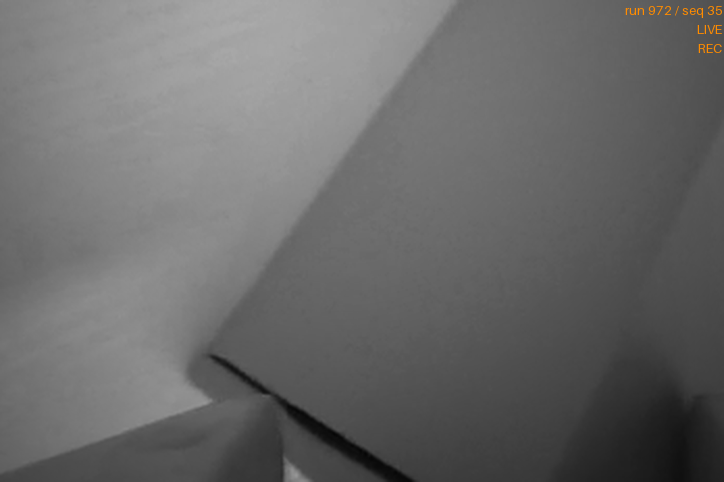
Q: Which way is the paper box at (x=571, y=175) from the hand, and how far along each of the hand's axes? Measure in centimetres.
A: 1.0 centimeters right, 1.7 centimeters up, 3.1 centimeters forward
